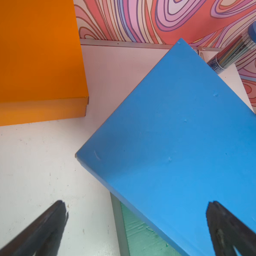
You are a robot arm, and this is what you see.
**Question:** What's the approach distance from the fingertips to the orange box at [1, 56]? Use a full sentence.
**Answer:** For the fingertips to be even with the orange box at [1, 56], the arm must advance 211 millimeters.

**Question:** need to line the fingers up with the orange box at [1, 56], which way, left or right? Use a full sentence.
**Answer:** With the gripper as reference, the orange box at [1, 56] sits to the left.

